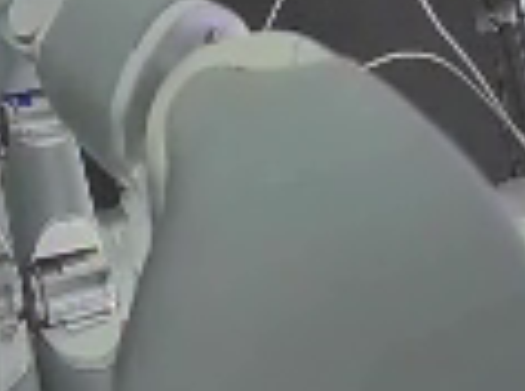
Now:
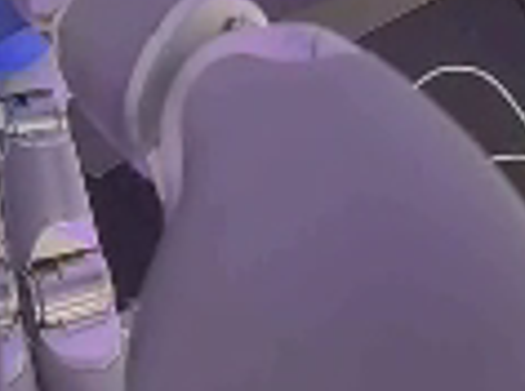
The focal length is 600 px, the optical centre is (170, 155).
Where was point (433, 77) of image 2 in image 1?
out of view
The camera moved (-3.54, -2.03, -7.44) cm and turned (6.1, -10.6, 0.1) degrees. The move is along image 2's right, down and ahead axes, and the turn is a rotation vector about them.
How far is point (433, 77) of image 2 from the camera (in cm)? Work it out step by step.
Same point in image 1: out of view, so can't triangulate
Depth by eye ≈ 71.3 cm
